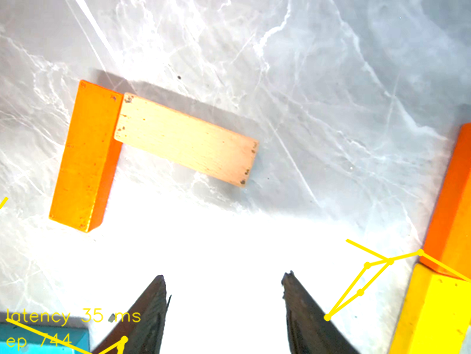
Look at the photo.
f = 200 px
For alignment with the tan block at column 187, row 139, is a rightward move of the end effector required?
No.

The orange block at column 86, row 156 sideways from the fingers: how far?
91 mm to the left.

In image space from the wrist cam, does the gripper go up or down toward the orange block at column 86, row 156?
Up.

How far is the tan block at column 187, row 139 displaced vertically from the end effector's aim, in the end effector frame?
50 mm up.

